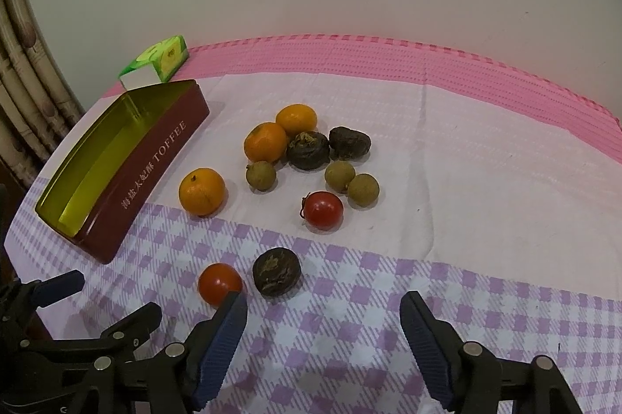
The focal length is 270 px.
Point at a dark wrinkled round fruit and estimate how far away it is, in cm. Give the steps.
Location: (277, 268)
Edge pixels: (253, 277), (300, 265)
Span in the image = √((300 - 253)² + (277 - 265)²) = 49 px
Physical span ≈ 3.2 cm
Distance from the camera = focal length · physical span / span in the image = 270 · 3.2 / 49 = 17.6 cm
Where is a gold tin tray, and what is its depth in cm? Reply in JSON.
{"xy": [138, 151], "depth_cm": 21.6}
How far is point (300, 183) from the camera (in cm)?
23.3
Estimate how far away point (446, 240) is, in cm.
19.3
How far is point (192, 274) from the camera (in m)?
0.194
